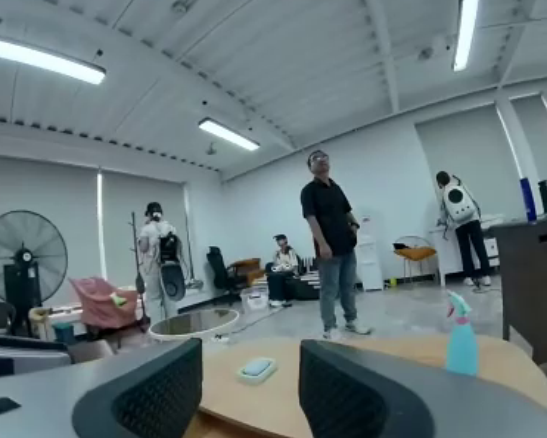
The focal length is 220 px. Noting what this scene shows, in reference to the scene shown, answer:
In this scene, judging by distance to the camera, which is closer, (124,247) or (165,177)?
(124,247)

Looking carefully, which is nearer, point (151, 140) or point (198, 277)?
point (151, 140)

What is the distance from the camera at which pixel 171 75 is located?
1.852 metres

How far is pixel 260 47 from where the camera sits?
6.439 feet

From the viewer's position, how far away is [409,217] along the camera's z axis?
316.1 cm

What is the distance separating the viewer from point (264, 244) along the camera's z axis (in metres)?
4.383

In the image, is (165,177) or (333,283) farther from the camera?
(165,177)

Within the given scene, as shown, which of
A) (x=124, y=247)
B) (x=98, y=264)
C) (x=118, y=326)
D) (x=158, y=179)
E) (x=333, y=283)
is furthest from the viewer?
(x=158, y=179)

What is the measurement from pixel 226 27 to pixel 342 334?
113.03 inches

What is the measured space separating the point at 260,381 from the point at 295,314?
7.162 feet

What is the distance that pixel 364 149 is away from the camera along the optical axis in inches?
140.15

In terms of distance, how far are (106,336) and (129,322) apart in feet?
1.586

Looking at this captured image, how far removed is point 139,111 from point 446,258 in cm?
432.6

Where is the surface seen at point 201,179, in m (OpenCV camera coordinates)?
(-1.473, -0.829, 4.404)

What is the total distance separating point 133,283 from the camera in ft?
9.682

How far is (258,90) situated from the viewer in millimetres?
2597

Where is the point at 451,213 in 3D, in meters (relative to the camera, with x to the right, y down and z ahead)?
(2.186, -0.101, 2.375)

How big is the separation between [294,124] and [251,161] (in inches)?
51.34

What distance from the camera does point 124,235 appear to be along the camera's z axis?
301.7cm

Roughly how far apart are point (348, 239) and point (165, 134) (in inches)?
116.62

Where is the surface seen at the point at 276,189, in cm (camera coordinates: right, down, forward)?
(5.9, -57.5, 434.1)

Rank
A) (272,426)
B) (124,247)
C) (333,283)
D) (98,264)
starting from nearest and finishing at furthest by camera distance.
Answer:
1. (272,426)
2. (333,283)
3. (98,264)
4. (124,247)

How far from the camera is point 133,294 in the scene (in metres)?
2.420
